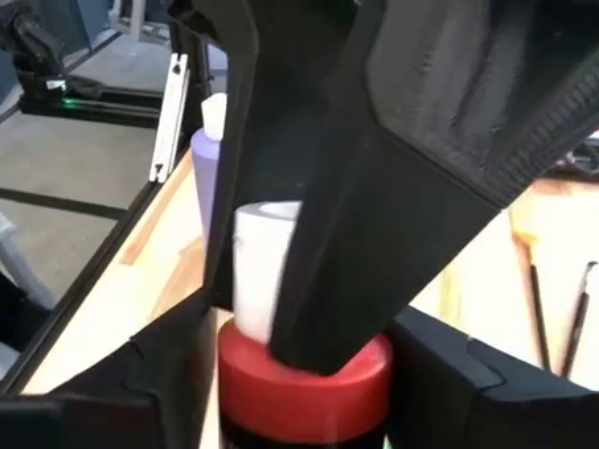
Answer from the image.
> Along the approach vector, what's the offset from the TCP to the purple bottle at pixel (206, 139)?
approx. 21.3 cm
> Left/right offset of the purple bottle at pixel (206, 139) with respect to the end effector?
4.4 cm to the left
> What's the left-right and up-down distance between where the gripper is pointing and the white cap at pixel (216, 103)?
3.6 cm to the left / 3.6 cm up
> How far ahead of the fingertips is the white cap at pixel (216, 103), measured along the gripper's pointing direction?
approx. 20.8 cm
